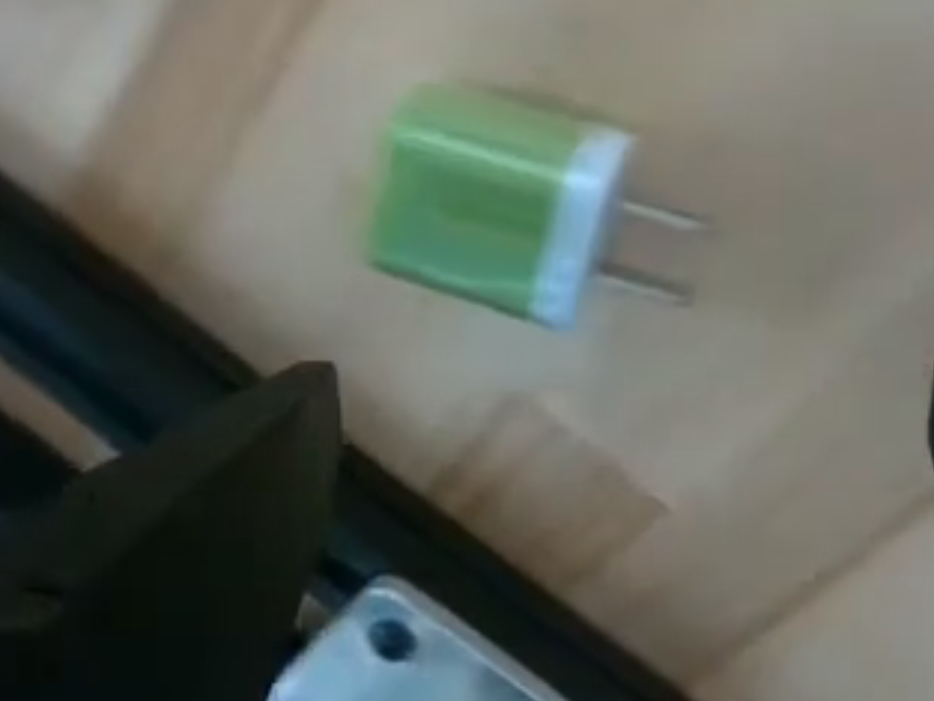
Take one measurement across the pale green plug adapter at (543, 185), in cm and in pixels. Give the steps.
True size ≈ 3.2 cm
Endpoints: (508, 311), (564, 113)
Apparent size = √((564 − 508)² + (311 − 113)²) = 206 px
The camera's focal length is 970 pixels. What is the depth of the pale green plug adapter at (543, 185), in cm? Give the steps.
Depth = focal length × true size / apparent size = 970 × 3.2 / 206 = 15.1 cm
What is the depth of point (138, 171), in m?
0.184
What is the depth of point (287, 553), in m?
0.093
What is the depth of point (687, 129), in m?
0.158
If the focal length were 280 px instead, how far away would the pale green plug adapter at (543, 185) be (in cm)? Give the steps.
Depth = focal length × true size / apparent size = 280 × 3.2 / 206 = 4.3 cm
